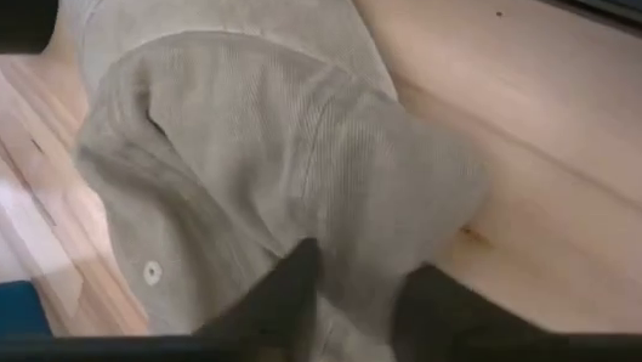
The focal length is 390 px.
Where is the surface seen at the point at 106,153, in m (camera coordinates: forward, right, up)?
(0.143, -0.079, 0.010)

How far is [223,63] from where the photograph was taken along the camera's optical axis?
12.3 centimetres

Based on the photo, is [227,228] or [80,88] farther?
[80,88]

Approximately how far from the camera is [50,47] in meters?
0.277

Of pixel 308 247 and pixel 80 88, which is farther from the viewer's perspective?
pixel 80 88

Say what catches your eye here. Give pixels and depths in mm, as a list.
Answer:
- cloth (291, 175): 114 mm

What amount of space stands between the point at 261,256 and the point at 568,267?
94 mm

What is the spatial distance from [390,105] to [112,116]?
0.097 m

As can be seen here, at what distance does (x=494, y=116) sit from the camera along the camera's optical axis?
12.1 centimetres

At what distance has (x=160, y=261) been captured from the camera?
14.0cm

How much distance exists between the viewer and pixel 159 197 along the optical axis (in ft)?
0.458

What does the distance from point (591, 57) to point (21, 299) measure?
405mm

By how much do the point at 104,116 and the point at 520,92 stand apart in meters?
0.138

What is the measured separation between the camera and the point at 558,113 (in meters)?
0.112

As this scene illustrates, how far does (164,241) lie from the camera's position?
5.43 inches

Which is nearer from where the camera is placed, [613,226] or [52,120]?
[613,226]

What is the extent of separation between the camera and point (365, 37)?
0.126 metres

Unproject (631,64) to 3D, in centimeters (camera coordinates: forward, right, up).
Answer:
(10.2, 8.0, 3.0)
